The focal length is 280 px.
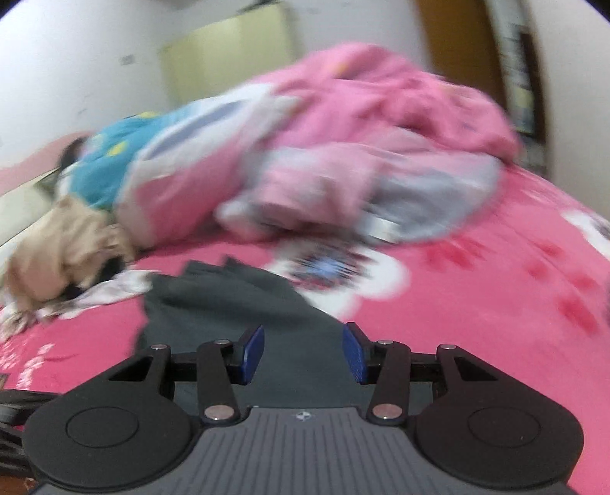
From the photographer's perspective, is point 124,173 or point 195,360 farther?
point 124,173

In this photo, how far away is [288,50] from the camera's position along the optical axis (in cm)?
167.7

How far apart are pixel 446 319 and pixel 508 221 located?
0.29 meters

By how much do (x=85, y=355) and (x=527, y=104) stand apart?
129.87 inches

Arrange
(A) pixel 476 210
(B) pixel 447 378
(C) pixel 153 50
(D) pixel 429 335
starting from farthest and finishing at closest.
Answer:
(C) pixel 153 50, (A) pixel 476 210, (D) pixel 429 335, (B) pixel 447 378

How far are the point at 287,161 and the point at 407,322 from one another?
0.31 metres

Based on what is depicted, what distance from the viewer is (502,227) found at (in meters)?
0.41

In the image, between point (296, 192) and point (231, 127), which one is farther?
point (231, 127)

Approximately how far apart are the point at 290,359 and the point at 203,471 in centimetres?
24.1

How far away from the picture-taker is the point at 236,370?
8.1 cm

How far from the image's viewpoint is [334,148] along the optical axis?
45.5cm

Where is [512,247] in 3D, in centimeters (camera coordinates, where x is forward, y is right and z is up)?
(35.9, 31.9, 0.5)

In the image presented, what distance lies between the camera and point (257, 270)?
0.42 m

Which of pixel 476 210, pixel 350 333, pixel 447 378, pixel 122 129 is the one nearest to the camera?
pixel 447 378

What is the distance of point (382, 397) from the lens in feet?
0.20

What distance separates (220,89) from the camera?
1810mm

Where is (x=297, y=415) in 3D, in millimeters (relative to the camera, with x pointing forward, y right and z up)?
(57, -2, -38)

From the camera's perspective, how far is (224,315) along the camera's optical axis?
0.36m

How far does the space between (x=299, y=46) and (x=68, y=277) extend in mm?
2137

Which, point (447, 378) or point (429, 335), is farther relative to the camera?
point (429, 335)

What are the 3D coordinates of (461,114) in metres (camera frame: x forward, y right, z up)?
(0.661, 0.437, 0.378)

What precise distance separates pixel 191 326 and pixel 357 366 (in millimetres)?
315

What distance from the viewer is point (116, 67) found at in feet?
4.34
